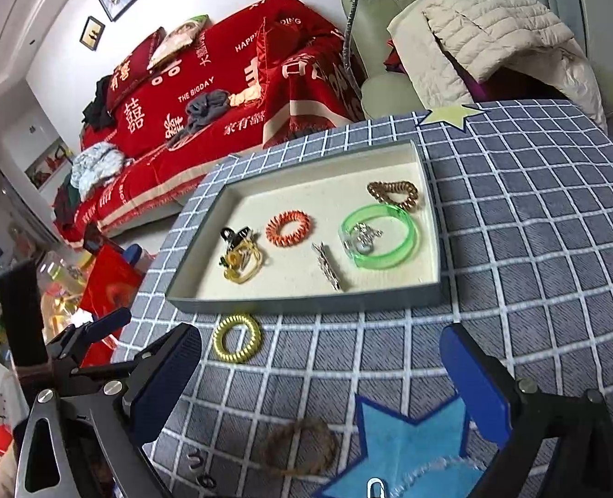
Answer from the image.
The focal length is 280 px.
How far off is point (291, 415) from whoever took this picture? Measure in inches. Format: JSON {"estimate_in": 8}
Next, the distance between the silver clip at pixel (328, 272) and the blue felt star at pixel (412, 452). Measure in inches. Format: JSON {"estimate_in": 7}
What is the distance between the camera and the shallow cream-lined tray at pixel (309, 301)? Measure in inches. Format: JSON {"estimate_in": 9}
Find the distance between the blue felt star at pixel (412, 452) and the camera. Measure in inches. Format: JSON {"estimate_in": 6}
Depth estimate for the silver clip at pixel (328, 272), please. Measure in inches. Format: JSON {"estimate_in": 11}
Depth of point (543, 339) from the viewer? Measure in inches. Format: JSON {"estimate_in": 6}
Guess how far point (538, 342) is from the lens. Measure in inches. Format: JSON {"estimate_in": 6}
